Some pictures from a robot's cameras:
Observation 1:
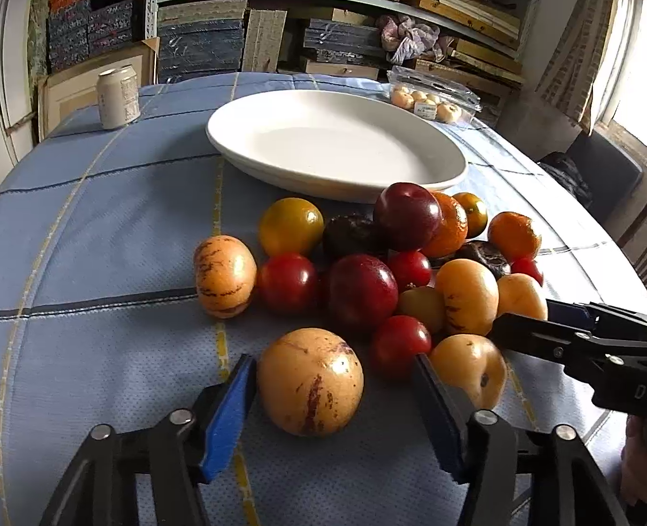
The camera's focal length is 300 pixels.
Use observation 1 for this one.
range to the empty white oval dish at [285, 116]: 32.4 cm.
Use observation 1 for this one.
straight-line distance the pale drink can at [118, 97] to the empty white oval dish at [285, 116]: 24.5 cm.
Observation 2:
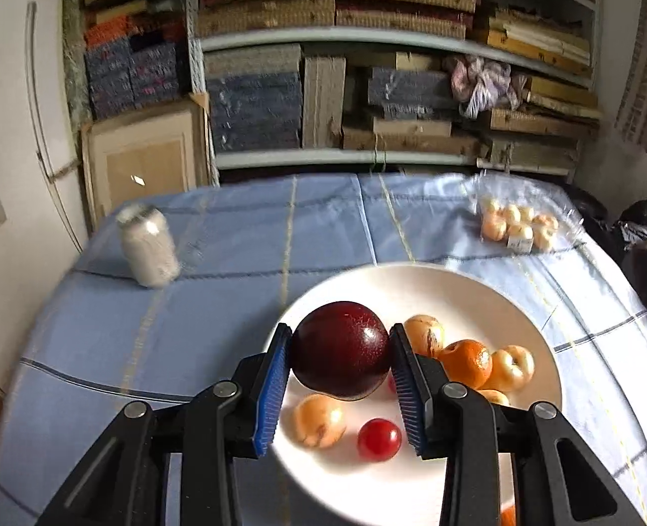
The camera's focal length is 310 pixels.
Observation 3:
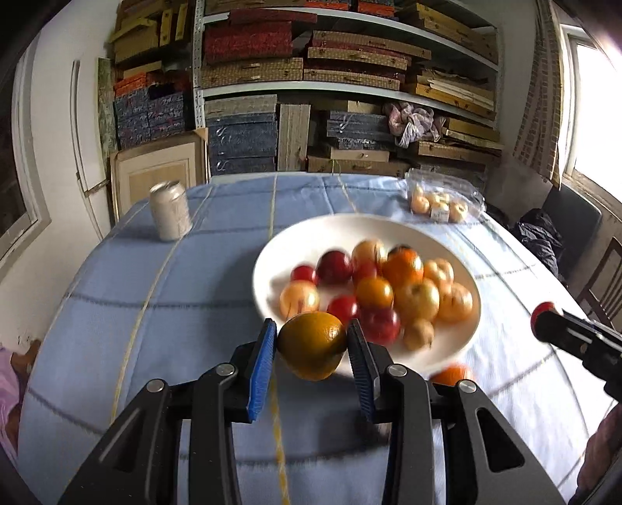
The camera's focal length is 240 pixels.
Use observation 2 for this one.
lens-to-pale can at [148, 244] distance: 31.1 cm.
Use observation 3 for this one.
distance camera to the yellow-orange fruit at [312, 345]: 10.7 cm.
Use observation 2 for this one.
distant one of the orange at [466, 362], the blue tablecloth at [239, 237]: The blue tablecloth.
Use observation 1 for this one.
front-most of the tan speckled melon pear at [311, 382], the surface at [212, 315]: The tan speckled melon pear at [311, 382].
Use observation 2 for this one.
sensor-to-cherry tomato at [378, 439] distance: 18.1 cm.
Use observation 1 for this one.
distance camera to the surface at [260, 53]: 106.7 cm.
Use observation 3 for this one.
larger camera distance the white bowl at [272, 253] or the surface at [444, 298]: The white bowl at [272, 253].
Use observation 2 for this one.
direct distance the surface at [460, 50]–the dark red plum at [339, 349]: 135.7 cm.
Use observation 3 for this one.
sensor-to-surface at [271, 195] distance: 48.3 cm.
